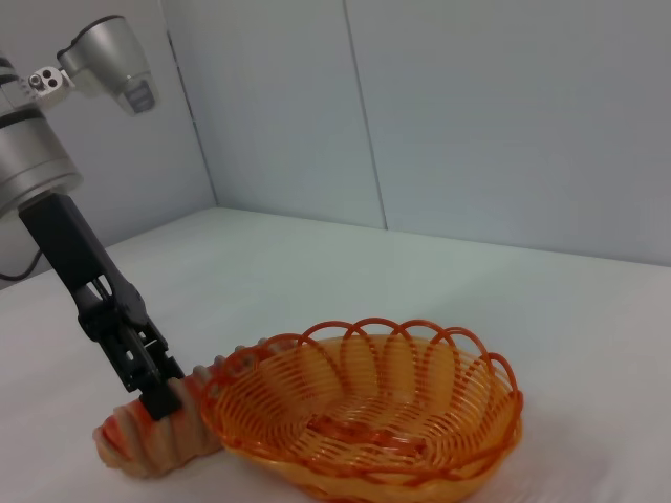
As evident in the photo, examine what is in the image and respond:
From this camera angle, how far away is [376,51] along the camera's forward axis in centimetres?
65.3

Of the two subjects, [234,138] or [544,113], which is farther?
[234,138]

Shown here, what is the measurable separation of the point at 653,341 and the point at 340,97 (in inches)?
17.03

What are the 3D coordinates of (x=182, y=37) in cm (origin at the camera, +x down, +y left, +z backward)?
(-31.4, 23.1, -92.9)

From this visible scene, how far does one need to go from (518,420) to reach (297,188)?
60.6 cm

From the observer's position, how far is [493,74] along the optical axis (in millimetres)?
564

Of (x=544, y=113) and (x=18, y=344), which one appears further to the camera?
(x=18, y=344)

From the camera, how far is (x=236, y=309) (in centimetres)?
64.3

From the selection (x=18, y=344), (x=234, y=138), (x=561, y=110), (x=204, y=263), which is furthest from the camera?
(x=234, y=138)

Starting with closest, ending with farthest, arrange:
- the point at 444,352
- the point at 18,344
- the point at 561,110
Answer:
1. the point at 444,352
2. the point at 561,110
3. the point at 18,344

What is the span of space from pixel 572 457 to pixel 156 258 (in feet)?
2.168

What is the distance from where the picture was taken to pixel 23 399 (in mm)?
556

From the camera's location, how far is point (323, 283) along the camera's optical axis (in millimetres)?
656

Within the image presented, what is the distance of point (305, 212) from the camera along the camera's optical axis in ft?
2.885

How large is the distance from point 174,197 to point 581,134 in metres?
0.691

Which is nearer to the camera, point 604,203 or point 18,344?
point 604,203

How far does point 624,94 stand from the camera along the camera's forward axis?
1.600ft

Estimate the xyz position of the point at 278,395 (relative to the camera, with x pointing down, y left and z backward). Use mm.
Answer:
(94, 42, -418)

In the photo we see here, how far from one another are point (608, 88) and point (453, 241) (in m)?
0.239

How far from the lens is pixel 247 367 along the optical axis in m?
0.429

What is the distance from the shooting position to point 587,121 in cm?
51.8

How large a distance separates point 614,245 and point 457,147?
17.4 cm

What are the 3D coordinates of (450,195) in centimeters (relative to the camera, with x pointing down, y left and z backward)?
(-6.0, -11.2, -66.1)
